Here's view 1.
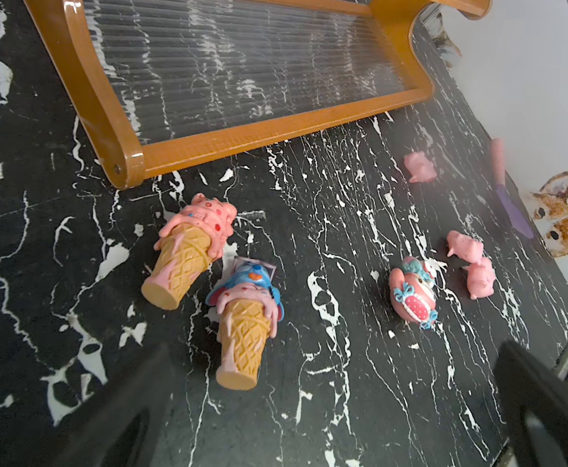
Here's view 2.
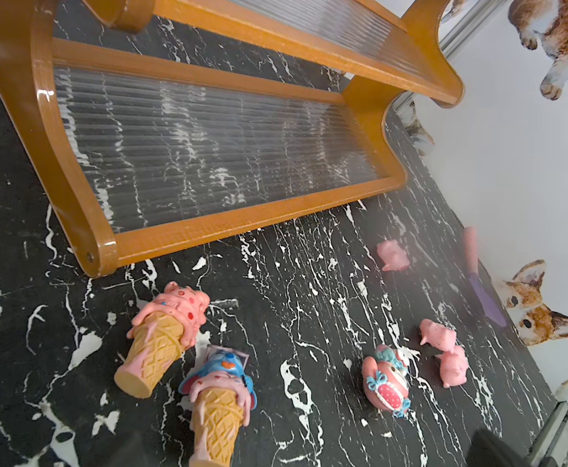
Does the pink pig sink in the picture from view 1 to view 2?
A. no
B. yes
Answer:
B
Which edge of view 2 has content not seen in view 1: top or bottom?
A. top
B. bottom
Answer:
A
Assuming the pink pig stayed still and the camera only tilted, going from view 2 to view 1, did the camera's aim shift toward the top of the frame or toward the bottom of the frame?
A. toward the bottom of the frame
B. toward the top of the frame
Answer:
A
